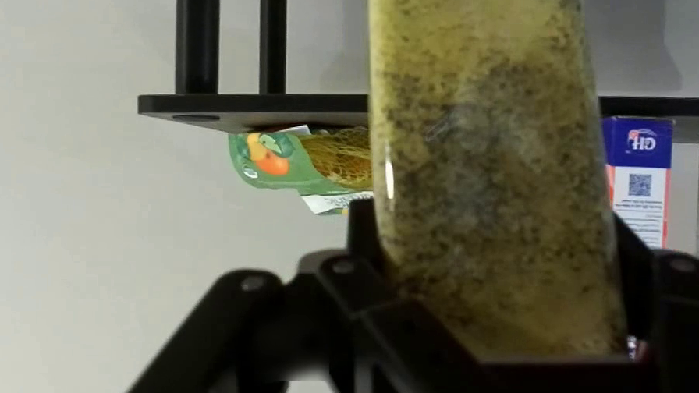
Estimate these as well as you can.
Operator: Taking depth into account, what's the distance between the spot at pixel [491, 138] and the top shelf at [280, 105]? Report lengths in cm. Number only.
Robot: 25.5
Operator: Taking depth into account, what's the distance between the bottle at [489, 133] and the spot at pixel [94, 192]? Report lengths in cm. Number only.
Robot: 78.0
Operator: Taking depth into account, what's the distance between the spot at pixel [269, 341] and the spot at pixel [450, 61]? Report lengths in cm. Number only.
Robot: 7.8
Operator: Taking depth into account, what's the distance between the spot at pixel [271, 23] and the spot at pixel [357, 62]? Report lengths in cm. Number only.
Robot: 17.6
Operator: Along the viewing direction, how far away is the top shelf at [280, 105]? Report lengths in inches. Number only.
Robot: 14.7
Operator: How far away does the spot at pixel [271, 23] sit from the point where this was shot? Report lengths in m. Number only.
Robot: 0.626
